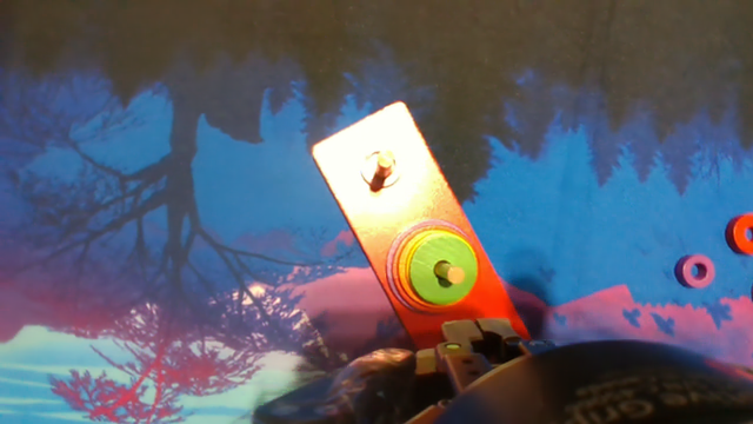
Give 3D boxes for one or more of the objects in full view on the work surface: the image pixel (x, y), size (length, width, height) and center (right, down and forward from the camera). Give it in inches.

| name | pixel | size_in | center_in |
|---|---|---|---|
| red board with pegs | [428, 260] | [5.6, 2.3, 2.0] | [0.9, 0.5, 11.0] |

